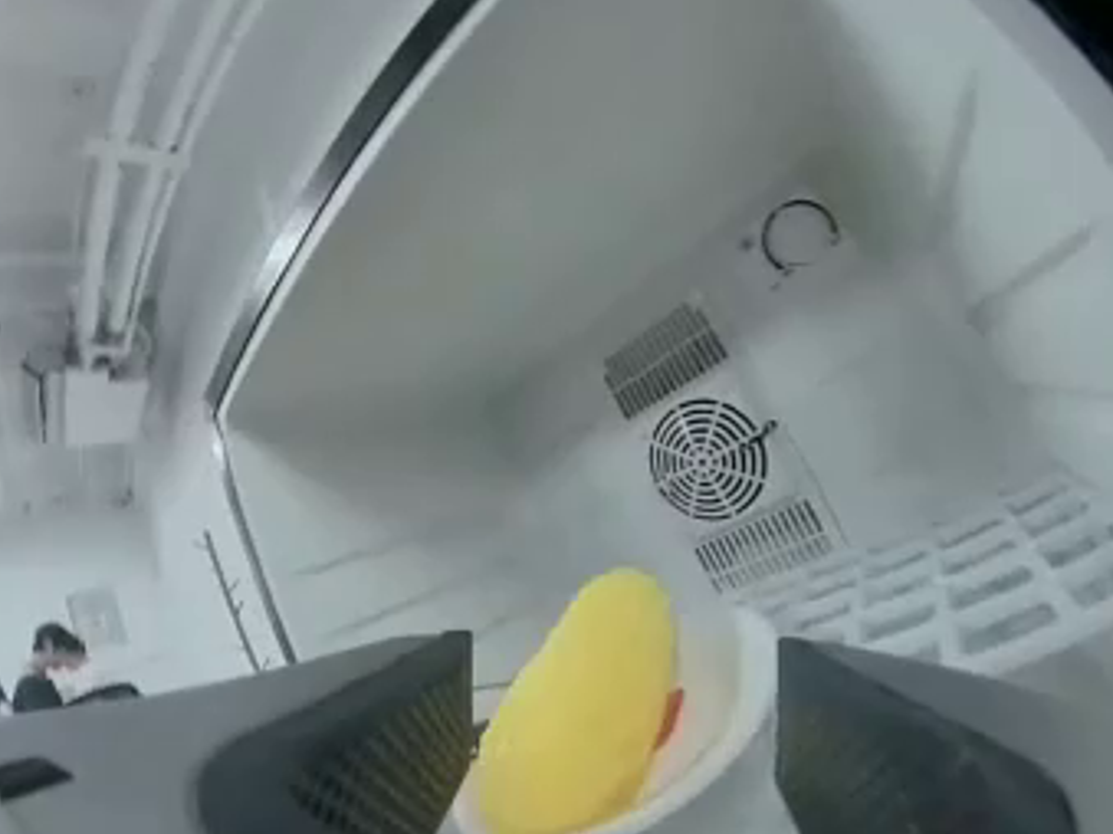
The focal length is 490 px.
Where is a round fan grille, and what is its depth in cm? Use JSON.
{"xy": [707, 444], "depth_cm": 31.3}
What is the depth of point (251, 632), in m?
1.857
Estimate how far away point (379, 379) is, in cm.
30.3
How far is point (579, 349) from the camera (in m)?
0.369
